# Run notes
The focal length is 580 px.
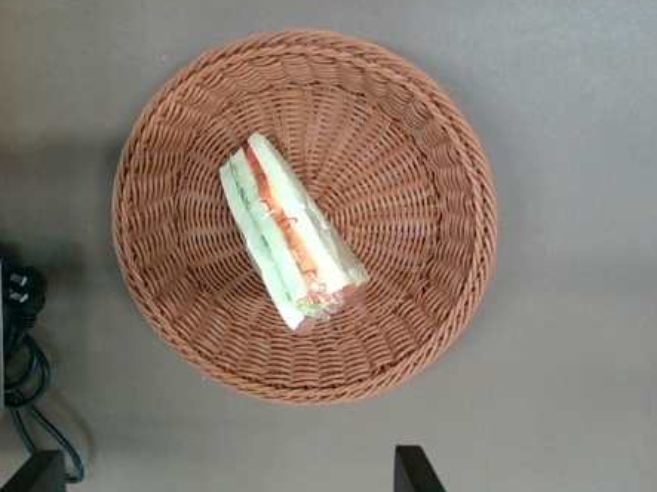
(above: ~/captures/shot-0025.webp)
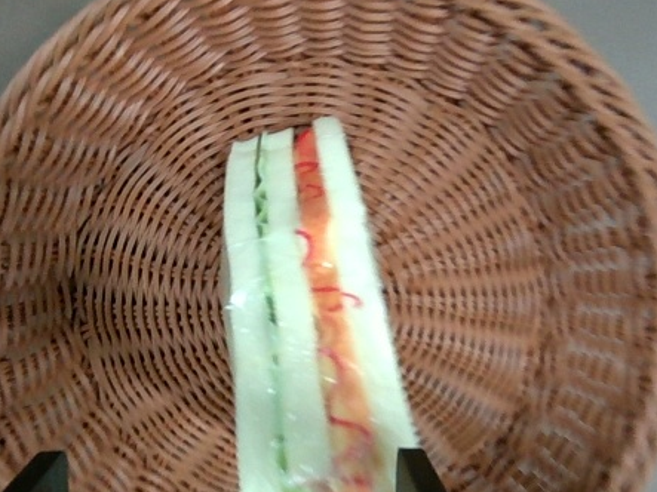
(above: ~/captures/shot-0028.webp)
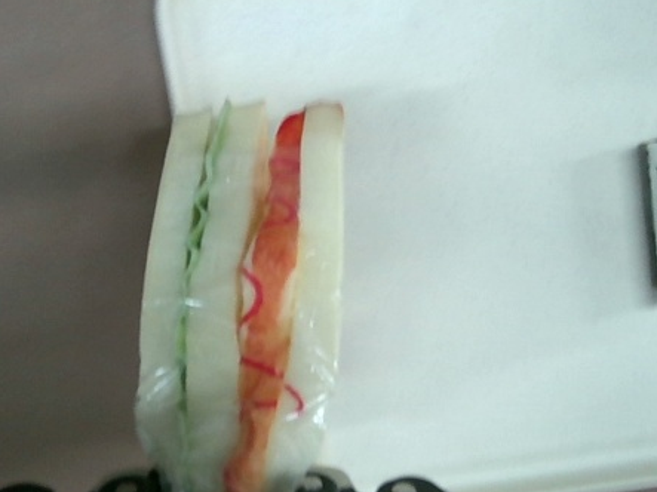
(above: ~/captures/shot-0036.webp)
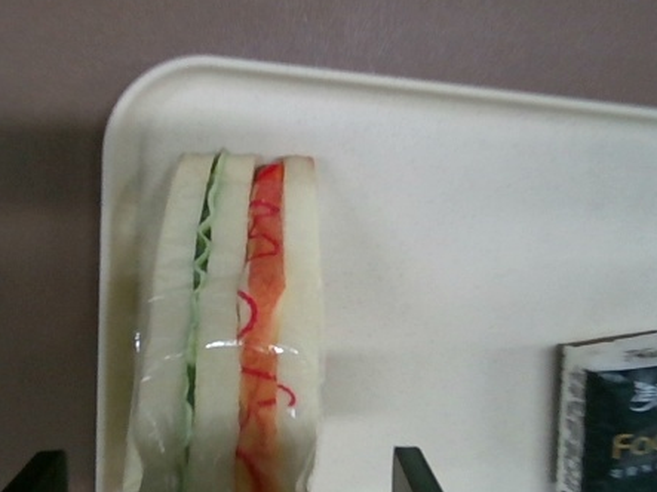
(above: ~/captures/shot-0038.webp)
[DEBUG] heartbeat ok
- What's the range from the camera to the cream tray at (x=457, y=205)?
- 224 mm
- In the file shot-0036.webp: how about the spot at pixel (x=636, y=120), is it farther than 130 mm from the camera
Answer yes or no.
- Yes
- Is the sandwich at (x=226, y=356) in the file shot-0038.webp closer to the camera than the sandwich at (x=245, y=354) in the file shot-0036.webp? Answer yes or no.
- No
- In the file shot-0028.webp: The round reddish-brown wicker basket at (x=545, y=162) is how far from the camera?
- 250 mm
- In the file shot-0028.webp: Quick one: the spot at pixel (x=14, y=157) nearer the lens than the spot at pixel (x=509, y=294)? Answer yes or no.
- Yes
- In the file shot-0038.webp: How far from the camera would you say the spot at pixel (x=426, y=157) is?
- 218 mm
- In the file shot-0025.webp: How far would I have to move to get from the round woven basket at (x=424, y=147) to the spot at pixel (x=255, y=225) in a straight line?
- 145 mm
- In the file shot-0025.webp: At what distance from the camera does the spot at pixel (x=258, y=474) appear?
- 568 mm
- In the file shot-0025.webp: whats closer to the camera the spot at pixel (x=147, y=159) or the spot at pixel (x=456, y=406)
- The spot at pixel (x=147, y=159)
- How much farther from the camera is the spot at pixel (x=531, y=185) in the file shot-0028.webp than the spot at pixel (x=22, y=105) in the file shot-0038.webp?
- 70 mm
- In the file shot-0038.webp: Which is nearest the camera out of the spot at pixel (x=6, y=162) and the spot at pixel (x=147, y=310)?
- The spot at pixel (x=147, y=310)
